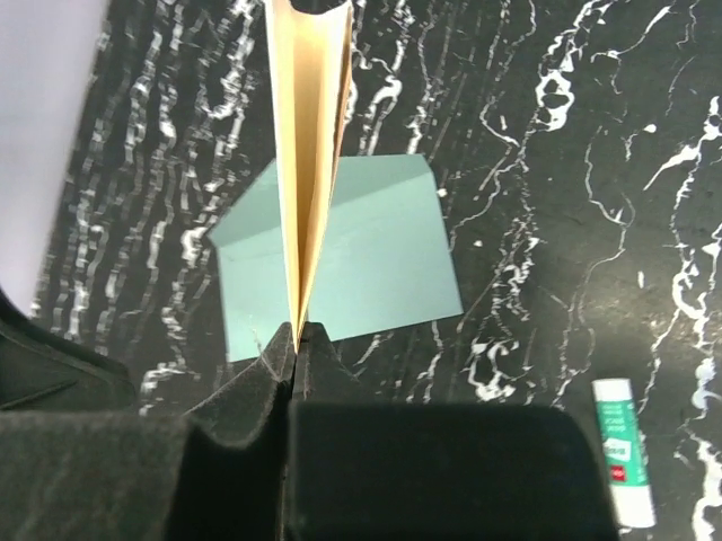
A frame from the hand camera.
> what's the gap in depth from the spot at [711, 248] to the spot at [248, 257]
6.0 inches
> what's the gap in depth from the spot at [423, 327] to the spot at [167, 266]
5.1 inches
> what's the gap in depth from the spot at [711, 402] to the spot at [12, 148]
11.8 inches
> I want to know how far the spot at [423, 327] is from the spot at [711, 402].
6.9 inches
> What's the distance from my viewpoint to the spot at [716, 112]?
12.0 inches
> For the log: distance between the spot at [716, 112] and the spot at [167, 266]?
18.3 inches
